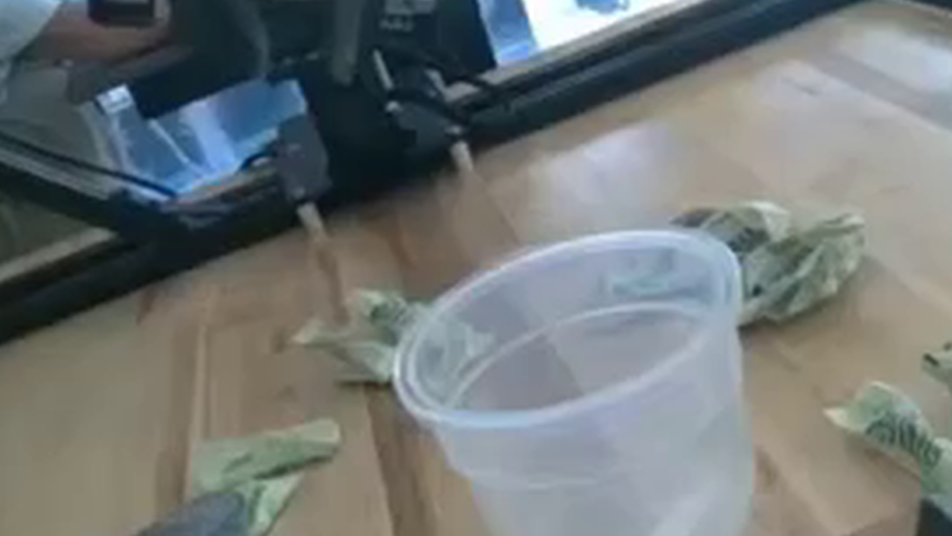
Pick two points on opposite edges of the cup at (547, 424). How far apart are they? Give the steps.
Real size ≈ 9.1 cm
Edges: (425, 433), (742, 411)
Size in pixels = √((742 - 425)² + (433 - 411)²) = 318 px
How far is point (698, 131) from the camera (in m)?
0.66
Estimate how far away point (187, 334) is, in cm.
65.1
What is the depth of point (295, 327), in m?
0.61
